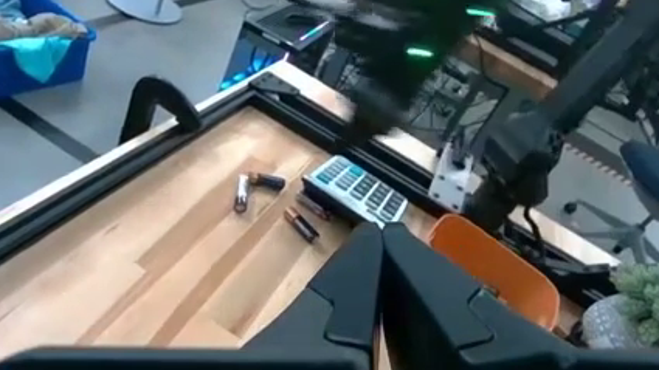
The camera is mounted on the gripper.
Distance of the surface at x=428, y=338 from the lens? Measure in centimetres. About 7.0 cm
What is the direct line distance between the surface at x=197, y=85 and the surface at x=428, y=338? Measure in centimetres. About 244.6 cm
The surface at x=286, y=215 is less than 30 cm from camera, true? No
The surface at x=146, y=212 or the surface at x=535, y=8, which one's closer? The surface at x=146, y=212
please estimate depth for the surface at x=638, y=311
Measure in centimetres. About 52.5 cm
